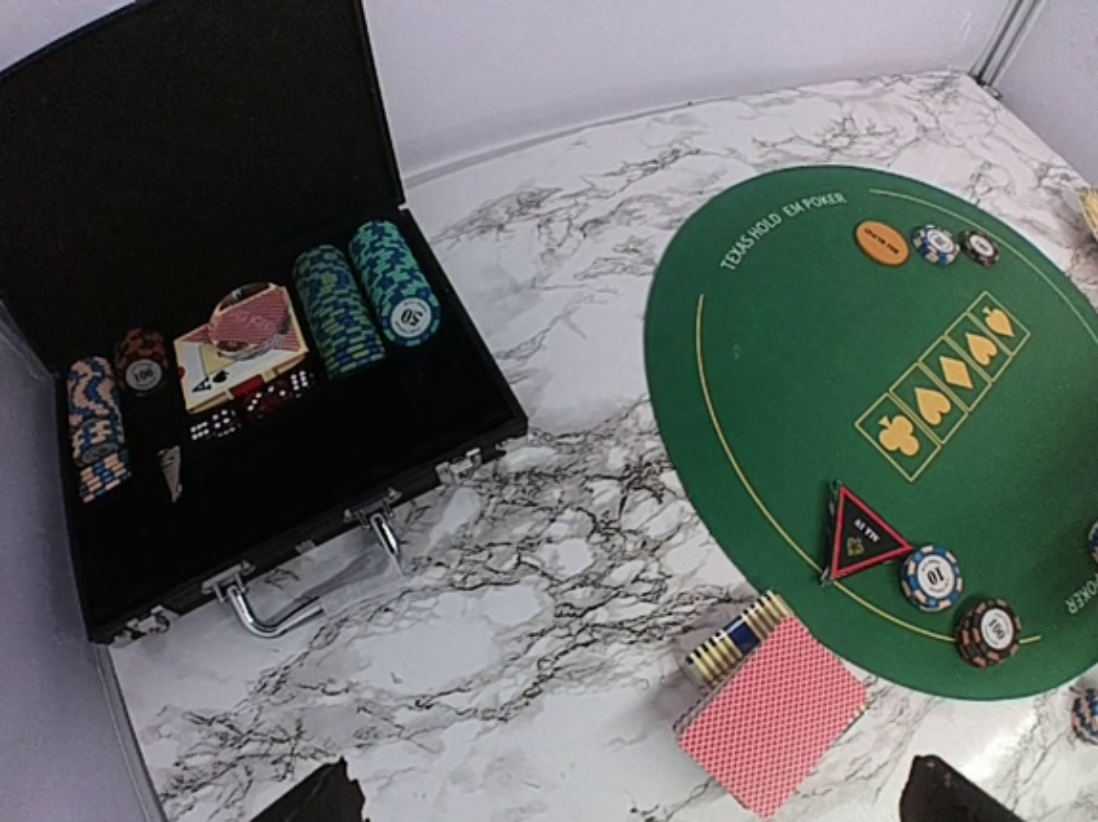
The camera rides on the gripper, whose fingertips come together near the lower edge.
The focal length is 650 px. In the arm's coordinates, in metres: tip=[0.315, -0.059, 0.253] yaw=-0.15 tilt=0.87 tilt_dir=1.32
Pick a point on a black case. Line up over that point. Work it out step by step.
Black case: at (194, 142)
Going straight down, the gripper lands at: (576, 771)
Error right in the image ~ -0.255 m
Error up in the image ~ 0.328 m
Image right, in the arm's axes = (cos(yaw), sin(yaw)) = (cos(-0.15), sin(-0.15)) = (0.989, -0.149)
Image up, in the arm's axes = (-sin(yaw), cos(yaw)) = (0.149, 0.989)
Move = error right * image right + error up * image up = -0.255 * (0.989, -0.149) + 0.328 * (0.149, 0.989) = (-0.203, 0.362) m
New position = tip + move = (0.315, -0.059) + (-0.203, 0.362) = (0.112, 0.303) m
Distance to move = sqrt((-0.203)**2 + 0.362**2) = 0.415 m
Lined up to begin with (within 0.02 m)? 0.415 >= 0.02, so no
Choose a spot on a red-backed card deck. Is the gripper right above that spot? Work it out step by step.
Red-backed card deck: at (762, 731)
Going straight down, the gripper lands at: (576, 771)
Error right in the image ~ 0.091 m
Error up in the image ~ 0.018 m
Image right, in the arm's axes = (cos(yaw), sin(yaw)) = (cos(-0.15), sin(-0.15)) = (0.989, -0.149)
Image up, in the arm's axes = (-sin(yaw), cos(yaw)) = (0.149, 0.989)
Move = error right * image right + error up * image up = 0.091 * (0.989, -0.149) + 0.018 * (0.149, 0.989) = (0.093, 0.004) m
New position = tip + move = (0.315, -0.059) + (0.093, 0.004) = (0.408, -0.055) m
Distance to move = sqrt(0.093**2 + 0.004**2) = 0.093 m
Lined up (within 0.02 m)? 0.093 >= 0.02, so no
